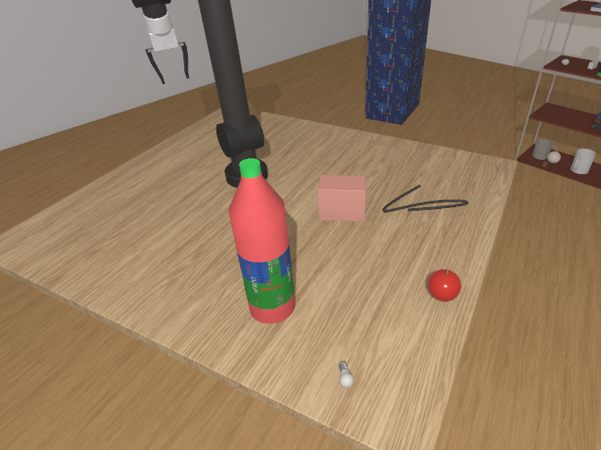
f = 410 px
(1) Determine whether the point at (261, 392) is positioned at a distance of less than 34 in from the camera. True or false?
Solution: true
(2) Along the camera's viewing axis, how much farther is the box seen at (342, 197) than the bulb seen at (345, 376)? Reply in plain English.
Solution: About 12 in further away.
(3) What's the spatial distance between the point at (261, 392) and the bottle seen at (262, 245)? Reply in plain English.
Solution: 9 in
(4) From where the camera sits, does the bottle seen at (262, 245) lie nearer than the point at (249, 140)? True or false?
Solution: true
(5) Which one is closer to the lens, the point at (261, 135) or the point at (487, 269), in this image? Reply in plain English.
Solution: I'd say the point at (261, 135).
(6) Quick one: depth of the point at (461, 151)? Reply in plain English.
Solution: Maybe 48 in.
